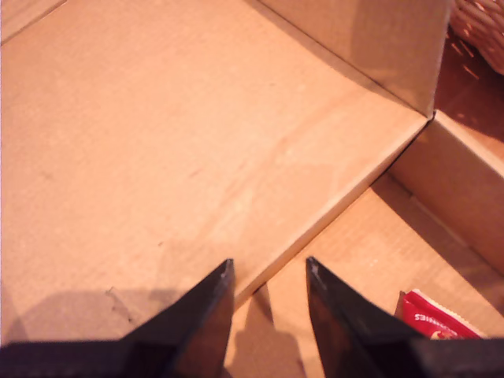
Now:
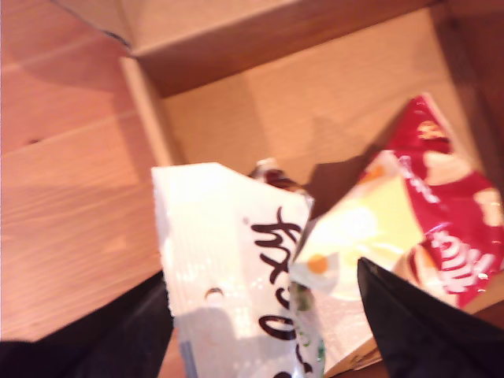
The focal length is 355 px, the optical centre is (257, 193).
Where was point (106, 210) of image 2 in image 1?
out of view
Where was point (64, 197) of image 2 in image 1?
out of view
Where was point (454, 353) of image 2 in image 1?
on the gripper
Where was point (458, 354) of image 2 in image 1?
on the gripper
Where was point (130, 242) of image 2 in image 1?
out of view
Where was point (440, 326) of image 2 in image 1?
on the gripper
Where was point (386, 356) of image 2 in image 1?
on the gripper
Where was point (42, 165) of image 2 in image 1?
out of view
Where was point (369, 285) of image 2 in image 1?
on the gripper
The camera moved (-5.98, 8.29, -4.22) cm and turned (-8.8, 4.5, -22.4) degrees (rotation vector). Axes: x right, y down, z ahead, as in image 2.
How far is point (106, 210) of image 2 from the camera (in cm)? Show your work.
In image 1: out of view, so can't triangulate
Estimated depth ~ 21.1 cm
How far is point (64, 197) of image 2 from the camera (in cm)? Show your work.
In image 1: out of view, so can't triangulate
Estimated depth ~ 20.8 cm
